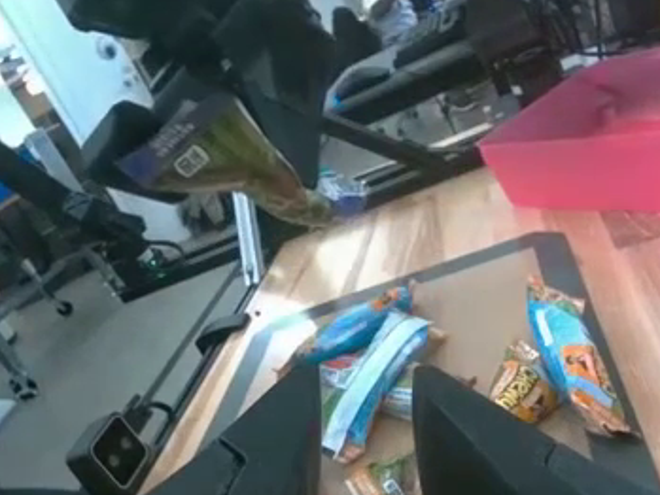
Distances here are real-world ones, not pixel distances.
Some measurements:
Measure how far the spot at pixel (x=108, y=59) and the spot at pixel (x=435, y=316) are from each other.
About 3390 mm.

what depth is the spot at pixel (x=299, y=82) at
About 275 mm.

closest to cam between the spot at pixel (x=328, y=189) and the spot at pixel (x=108, y=59)?
The spot at pixel (x=328, y=189).

Guess how far the spot at pixel (x=435, y=316) is from the lens.
About 482 mm.

quick check: the spot at pixel (x=496, y=286) or the spot at pixel (x=205, y=276) closer to cam?
The spot at pixel (x=496, y=286).

